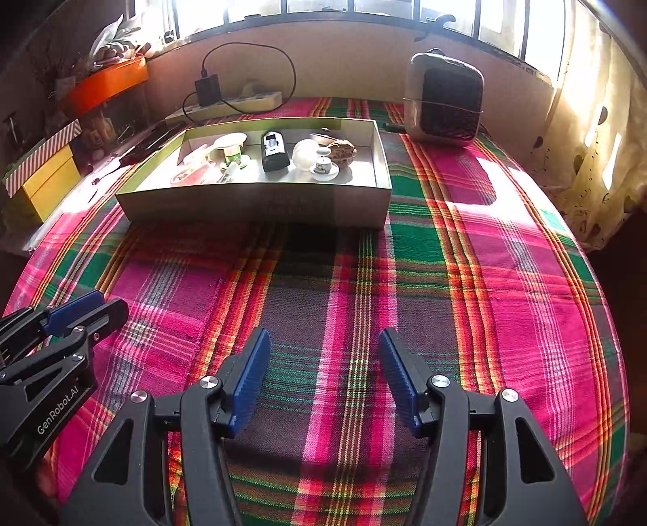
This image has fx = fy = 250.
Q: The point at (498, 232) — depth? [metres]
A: Depth: 0.181 metres.
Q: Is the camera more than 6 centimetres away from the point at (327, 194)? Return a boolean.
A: True
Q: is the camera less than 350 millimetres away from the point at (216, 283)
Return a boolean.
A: True
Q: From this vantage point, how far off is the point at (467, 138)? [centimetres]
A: Close to 27.4 centimetres.
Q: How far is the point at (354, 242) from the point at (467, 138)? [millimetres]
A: Roughly 273 millimetres in a straight line.
